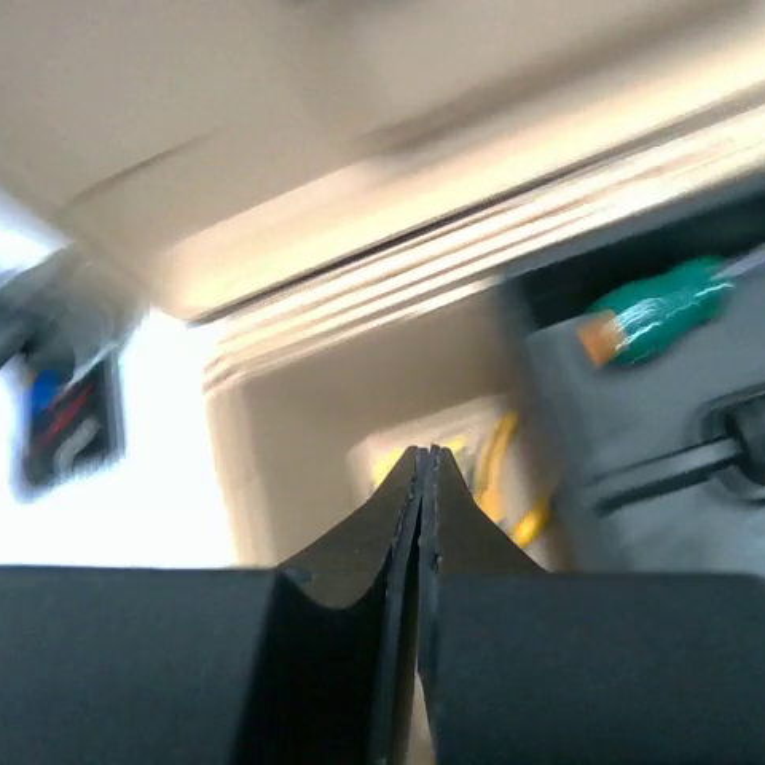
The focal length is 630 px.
How far are the pincers' tips from the green-handled screwdriver? Answer in inches. -> 6.6 inches
